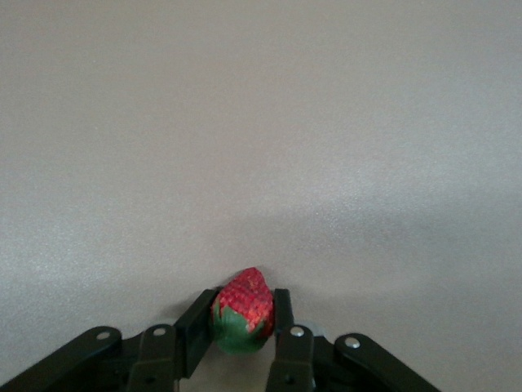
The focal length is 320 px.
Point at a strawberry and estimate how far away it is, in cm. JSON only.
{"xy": [241, 308], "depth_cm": 13.5}
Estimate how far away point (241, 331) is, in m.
0.132
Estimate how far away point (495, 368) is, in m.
0.169
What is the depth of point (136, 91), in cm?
17.0
